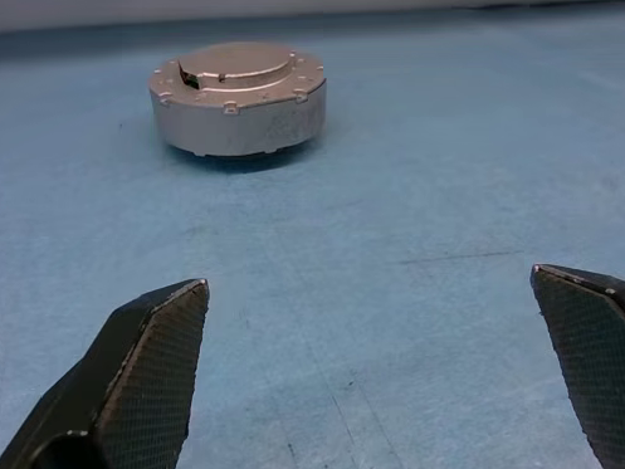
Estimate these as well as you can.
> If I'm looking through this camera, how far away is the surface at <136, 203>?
around 0.254 meters
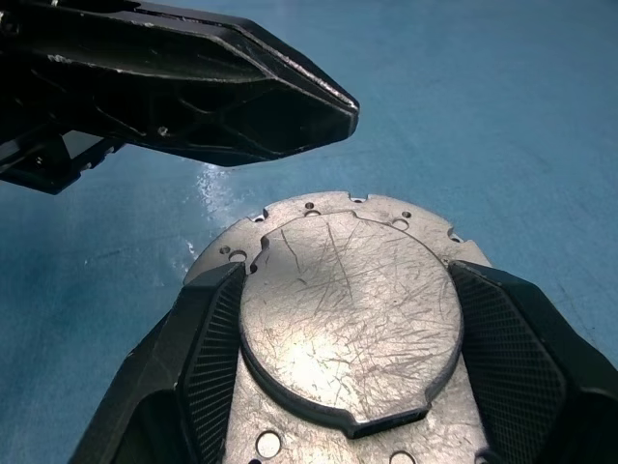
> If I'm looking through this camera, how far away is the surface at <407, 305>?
around 0.091 meters
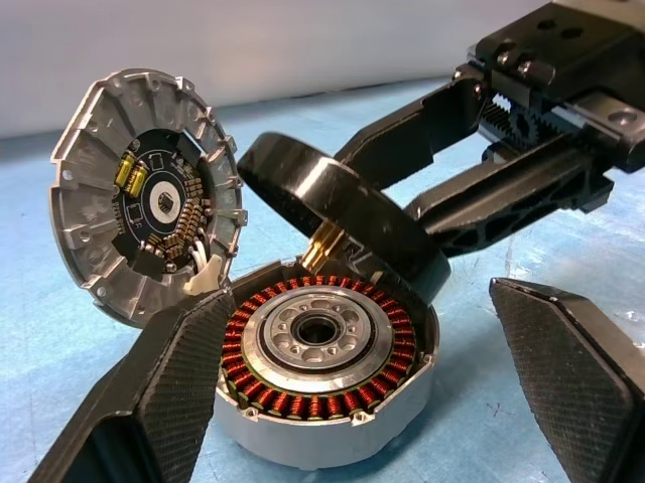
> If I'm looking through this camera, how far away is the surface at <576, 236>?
around 0.269 meters
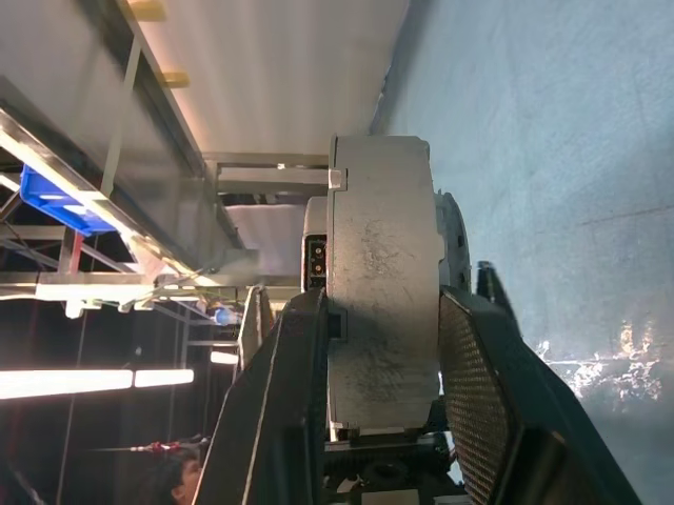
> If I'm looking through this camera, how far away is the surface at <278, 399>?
around 0.064 meters
